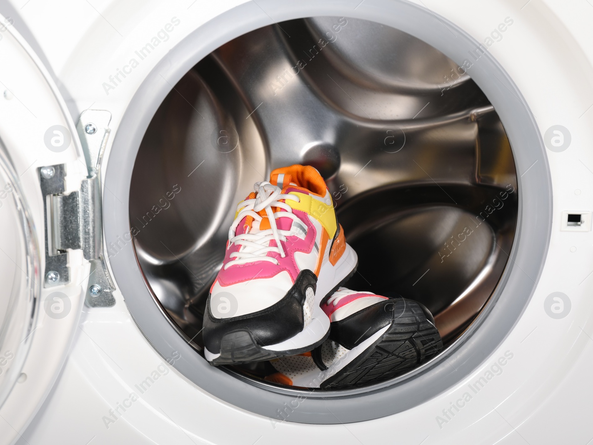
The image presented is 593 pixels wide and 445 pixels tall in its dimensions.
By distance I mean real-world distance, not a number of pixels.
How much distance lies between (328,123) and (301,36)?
17 cm

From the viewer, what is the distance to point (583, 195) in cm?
45

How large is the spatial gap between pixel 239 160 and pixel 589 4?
0.62 m

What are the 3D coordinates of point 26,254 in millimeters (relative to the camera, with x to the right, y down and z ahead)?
(-280, 33, 461)

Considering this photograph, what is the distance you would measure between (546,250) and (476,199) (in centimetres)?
36

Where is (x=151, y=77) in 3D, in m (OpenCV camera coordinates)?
(-0.15, -0.16, 0.47)

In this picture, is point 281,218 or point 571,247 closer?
point 571,247

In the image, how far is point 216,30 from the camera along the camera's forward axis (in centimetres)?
47

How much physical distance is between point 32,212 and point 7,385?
19cm

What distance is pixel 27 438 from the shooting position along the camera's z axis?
0.53 meters

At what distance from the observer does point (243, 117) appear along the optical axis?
87 cm

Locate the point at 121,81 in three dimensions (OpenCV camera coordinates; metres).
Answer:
(-0.19, -0.15, 0.47)

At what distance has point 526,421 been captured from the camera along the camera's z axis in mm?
492

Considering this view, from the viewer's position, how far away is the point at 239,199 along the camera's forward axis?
34.7 inches

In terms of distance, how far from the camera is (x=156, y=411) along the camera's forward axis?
0.53 m

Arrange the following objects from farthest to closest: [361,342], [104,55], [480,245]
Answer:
[480,245]
[361,342]
[104,55]

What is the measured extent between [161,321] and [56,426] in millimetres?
171

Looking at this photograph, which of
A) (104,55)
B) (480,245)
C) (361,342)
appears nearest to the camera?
(104,55)

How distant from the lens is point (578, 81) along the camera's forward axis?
435 mm

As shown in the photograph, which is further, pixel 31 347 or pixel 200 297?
pixel 200 297

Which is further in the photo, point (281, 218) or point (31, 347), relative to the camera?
point (281, 218)

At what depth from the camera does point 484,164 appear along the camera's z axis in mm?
792

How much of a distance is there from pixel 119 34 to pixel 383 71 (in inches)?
20.5
